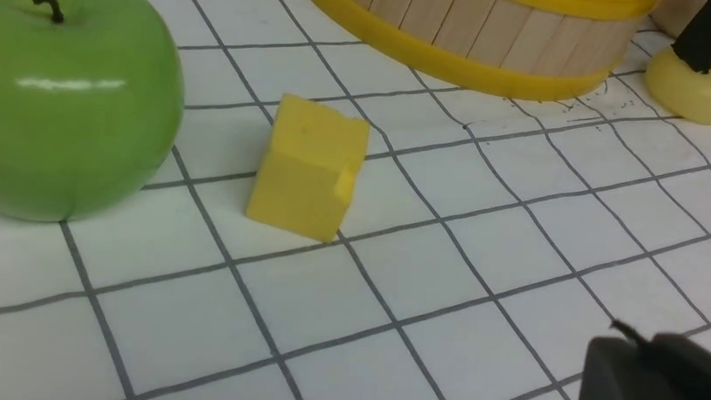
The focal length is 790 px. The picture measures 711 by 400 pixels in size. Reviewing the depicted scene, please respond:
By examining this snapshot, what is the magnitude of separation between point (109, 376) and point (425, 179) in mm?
160

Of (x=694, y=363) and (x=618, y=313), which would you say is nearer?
(x=694, y=363)

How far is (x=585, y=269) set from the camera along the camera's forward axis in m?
0.328

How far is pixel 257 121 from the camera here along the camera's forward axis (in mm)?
322

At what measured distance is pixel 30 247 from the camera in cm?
24.2

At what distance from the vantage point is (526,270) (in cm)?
31.5

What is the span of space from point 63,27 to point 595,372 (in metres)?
0.174

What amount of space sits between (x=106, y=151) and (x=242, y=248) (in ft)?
0.212

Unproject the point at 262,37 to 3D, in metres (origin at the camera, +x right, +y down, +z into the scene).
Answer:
(-0.043, -0.076, 0.363)

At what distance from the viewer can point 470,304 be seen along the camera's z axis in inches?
11.46

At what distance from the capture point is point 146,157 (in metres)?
0.238

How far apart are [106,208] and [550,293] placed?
17.0cm

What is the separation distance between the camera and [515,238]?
32.6 cm

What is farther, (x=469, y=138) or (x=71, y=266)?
(x=469, y=138)

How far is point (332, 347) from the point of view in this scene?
256 mm

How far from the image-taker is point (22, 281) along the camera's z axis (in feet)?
0.763

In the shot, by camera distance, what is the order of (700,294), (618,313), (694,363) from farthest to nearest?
(700,294) → (618,313) → (694,363)

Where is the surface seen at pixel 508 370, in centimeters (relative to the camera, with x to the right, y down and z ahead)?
(5.3, 5.9, 27.6)

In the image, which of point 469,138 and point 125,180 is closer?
point 125,180

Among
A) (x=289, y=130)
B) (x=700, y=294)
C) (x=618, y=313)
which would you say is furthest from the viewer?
(x=700, y=294)

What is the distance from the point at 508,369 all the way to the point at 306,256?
8.1cm

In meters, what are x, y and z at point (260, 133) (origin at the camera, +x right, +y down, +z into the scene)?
(-0.039, -0.027, 0.317)

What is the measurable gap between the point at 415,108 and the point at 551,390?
0.147m
